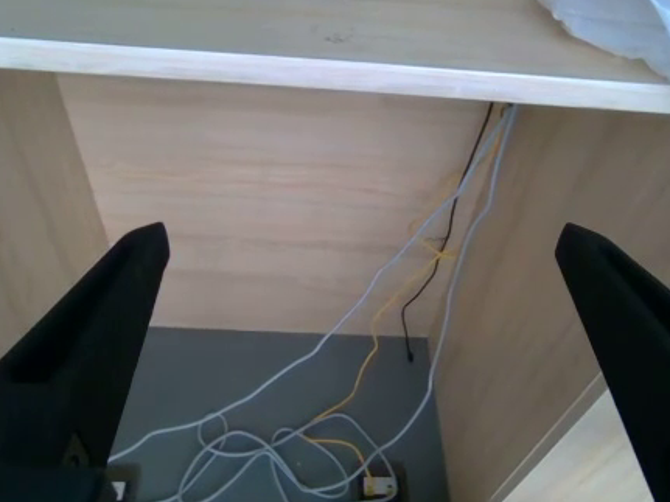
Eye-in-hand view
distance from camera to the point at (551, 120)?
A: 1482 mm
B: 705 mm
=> B: 705 mm
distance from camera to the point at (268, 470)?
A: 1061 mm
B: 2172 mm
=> A: 1061 mm
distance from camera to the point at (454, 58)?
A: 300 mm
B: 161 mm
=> A: 300 mm
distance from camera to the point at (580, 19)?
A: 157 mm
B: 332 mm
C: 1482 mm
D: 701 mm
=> B: 332 mm
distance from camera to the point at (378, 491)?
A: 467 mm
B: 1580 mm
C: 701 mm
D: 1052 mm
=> D: 1052 mm
